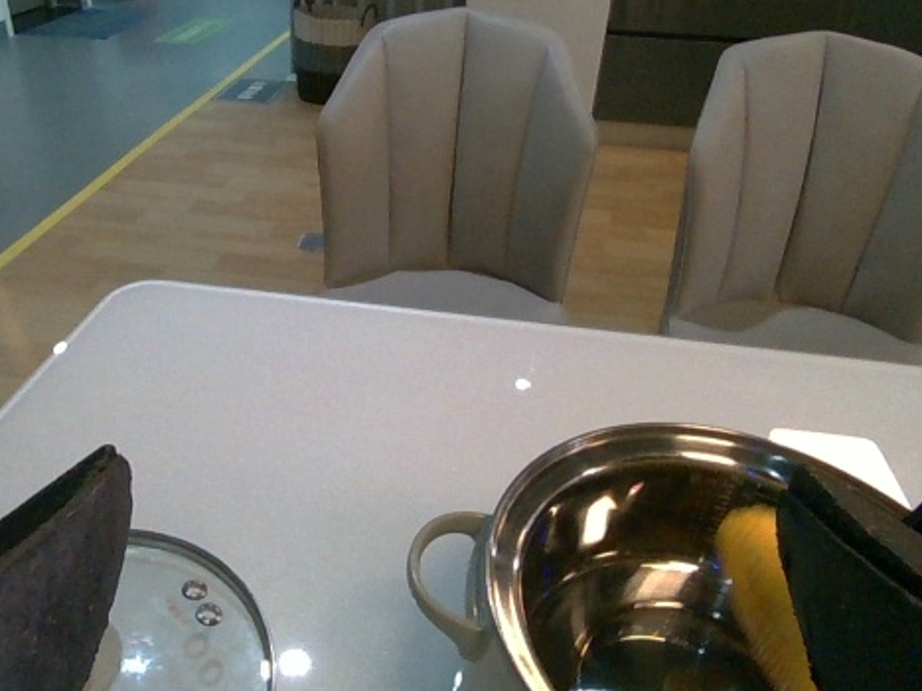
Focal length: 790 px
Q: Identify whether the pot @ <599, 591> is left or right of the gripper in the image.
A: Right.
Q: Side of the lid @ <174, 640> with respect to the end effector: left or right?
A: Left.
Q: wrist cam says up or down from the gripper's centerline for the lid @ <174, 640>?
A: Down.
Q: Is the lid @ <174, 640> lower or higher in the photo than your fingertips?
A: Lower.
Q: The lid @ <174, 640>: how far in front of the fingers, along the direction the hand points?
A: 24.5 cm.
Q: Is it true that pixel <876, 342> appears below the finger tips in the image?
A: No.
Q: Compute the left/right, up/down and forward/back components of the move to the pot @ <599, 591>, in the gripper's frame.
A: Right: 11.6 cm, then down: 28.9 cm, then forward: 23.0 cm.
